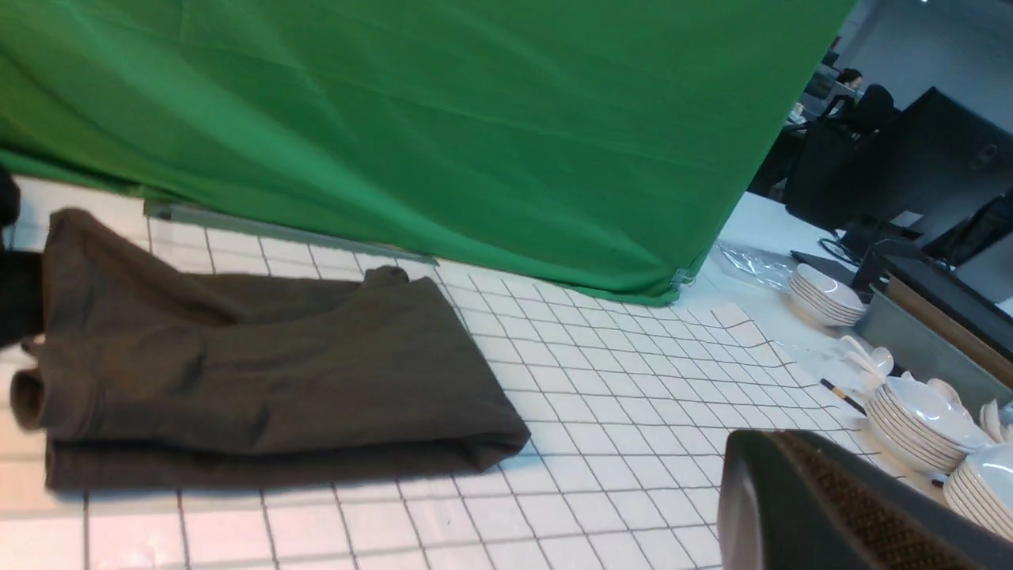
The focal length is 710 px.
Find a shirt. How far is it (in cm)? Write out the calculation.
Position in the image: (238, 371)
Opposite edges: (41, 345), (529, 432)
Span in pixels = sqrt((529 - 41)^2 + (432 - 345)^2) = 496 px
Actual span ≈ 32.4 cm
Distance from the camera = focal length * actual span / span in pixels = 710 * 32.4 / 496 = 46.4 cm
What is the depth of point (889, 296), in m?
1.294
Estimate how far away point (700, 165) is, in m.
0.910
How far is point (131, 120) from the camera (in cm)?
62.0
